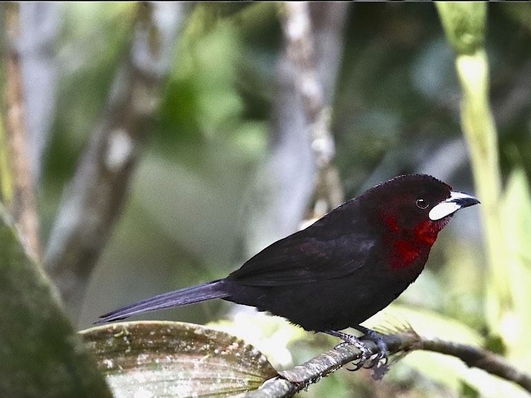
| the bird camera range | 0.510 meters |
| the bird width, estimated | 0.069 meters |
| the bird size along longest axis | 0.177 meters |
